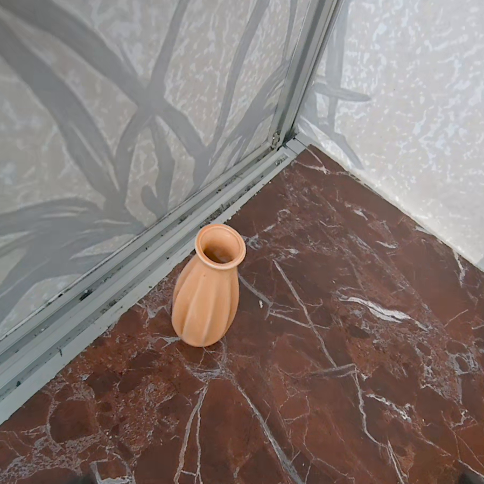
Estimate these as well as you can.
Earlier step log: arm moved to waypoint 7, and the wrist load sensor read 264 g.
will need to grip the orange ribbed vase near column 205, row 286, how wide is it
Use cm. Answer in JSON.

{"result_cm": 5.2}

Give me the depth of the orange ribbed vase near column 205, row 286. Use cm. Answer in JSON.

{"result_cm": 28.3}

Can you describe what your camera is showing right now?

A peach-orange ribbed vase stands on a veined reddish-brown surface beside a metal track and patterned panels.

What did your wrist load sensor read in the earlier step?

The wrist load sensor read 264 g.

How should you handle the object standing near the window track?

Gently, gripping around its narrow neck.

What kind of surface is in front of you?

Reddish-brown, marble-like surface with pale veins

